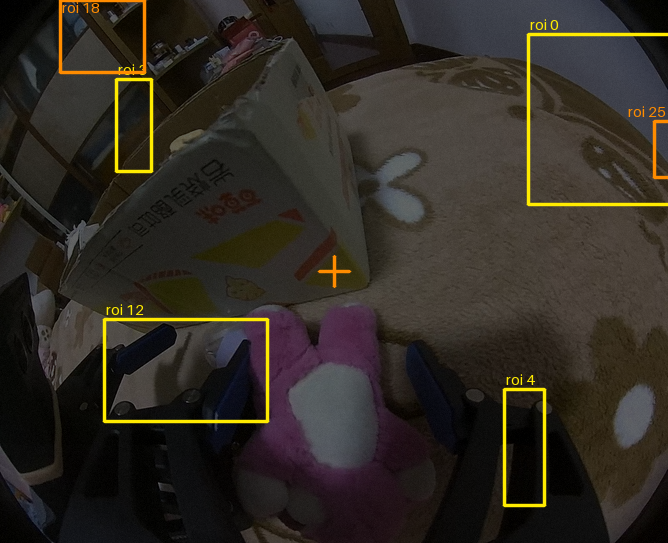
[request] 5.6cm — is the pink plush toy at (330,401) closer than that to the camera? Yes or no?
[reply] No
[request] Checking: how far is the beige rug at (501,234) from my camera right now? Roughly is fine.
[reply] 12cm
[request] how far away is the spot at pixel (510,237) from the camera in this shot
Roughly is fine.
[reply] 11cm
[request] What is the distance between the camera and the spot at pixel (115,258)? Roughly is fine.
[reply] 10cm
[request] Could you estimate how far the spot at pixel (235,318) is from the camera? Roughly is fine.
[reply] 17cm
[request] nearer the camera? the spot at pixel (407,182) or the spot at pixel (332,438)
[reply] The spot at pixel (332,438)
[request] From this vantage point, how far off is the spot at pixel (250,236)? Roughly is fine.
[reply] 10cm
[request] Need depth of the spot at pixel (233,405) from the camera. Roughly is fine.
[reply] 8cm
